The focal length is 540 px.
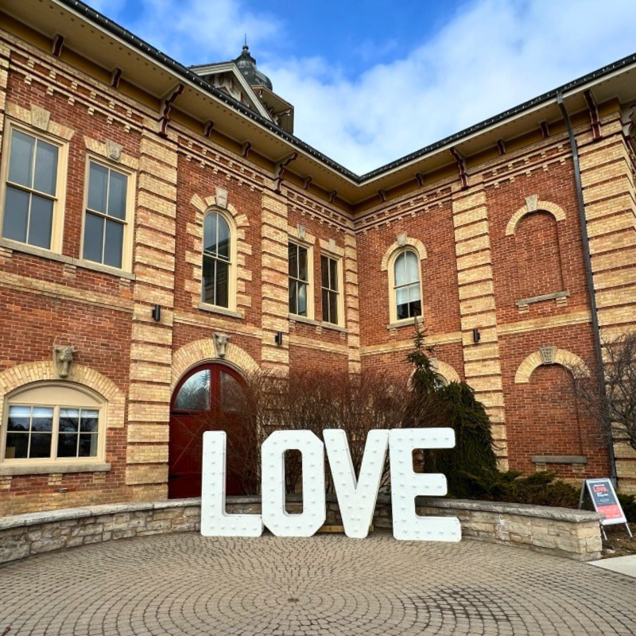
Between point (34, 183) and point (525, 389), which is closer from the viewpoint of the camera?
point (34, 183)

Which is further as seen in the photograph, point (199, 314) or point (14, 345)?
point (199, 314)

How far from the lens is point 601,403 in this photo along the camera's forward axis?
964 centimetres

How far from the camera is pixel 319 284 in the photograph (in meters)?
16.3

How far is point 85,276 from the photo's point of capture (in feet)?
34.5

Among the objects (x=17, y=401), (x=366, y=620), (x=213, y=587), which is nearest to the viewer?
(x=366, y=620)

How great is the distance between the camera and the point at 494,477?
34.4ft

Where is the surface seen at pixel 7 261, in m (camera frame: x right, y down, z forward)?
(-5.39, -0.99, 9.42)

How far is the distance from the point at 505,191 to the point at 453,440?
8.37 meters

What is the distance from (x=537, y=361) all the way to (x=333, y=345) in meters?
5.68

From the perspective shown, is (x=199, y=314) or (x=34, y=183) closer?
(x=34, y=183)

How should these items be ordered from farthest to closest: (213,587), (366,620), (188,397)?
1. (188,397)
2. (213,587)
3. (366,620)

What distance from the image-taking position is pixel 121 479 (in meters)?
10.3

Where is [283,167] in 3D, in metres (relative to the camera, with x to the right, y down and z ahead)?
(-0.97, -4.23, 15.26)

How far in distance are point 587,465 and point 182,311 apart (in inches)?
378

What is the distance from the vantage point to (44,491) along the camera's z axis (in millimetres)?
9258

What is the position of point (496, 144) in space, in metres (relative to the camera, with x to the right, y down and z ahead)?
(4.78, -4.65, 14.54)

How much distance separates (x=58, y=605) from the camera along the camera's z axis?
18.3 feet

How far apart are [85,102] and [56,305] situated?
4377 millimetres

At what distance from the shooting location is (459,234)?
1508 centimetres

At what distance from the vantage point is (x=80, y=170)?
10.9 m

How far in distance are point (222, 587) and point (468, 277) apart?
10797 mm

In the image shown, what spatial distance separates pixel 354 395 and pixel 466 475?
2655 mm
